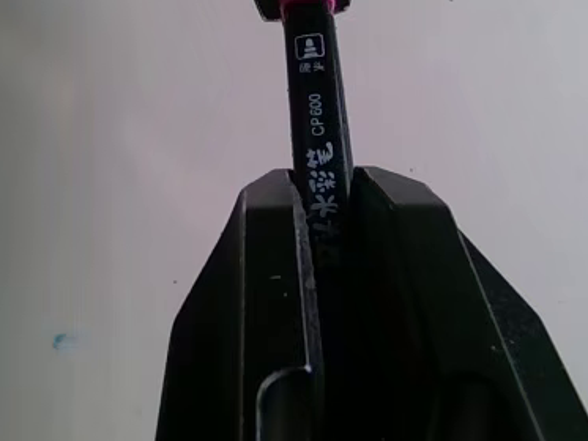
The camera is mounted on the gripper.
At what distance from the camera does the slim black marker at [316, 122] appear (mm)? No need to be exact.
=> 96 mm
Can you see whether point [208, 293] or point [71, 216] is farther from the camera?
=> point [71, 216]
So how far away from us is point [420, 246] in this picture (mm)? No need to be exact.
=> 71 mm
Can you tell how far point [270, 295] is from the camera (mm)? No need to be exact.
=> 65 mm
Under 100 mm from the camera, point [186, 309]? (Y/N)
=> Y
